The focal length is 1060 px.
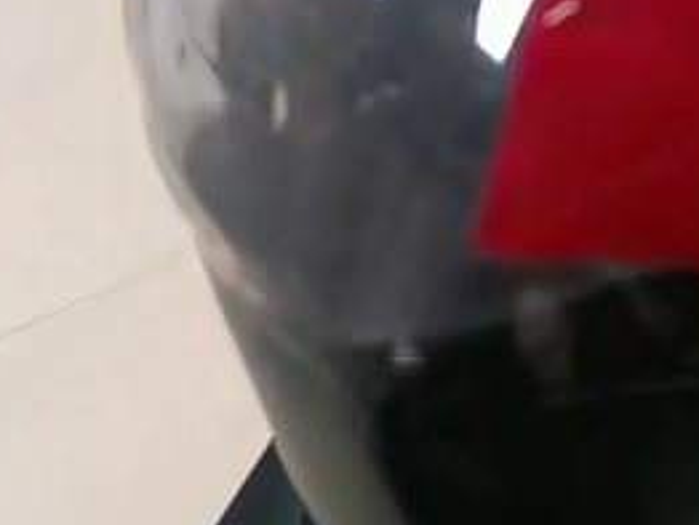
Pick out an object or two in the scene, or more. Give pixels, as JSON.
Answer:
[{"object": "drink", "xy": [652, 521]}]

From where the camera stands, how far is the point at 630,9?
7.3 centimetres

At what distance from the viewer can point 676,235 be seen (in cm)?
7.2

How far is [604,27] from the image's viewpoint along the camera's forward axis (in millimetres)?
73

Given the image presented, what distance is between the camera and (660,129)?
0.072 m

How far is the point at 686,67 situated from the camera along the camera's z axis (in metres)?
0.072

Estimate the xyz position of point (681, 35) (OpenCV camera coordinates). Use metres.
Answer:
(0.023, -0.016, 0.072)

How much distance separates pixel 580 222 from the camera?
0.073 m

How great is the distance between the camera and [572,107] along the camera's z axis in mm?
74

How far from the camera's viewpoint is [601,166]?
0.073 m
